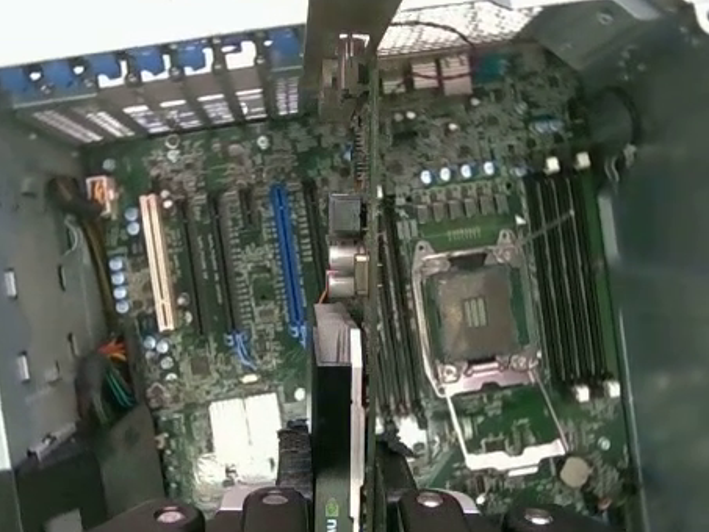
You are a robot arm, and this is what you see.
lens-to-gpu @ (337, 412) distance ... 0.133 metres.
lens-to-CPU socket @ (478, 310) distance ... 0.409 metres.
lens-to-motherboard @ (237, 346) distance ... 0.392 metres.
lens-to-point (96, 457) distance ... 0.279 metres.
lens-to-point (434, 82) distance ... 0.376 metres.
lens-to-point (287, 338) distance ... 0.398 metres.
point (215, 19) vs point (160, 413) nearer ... Point (215, 19).
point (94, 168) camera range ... 0.385 metres.
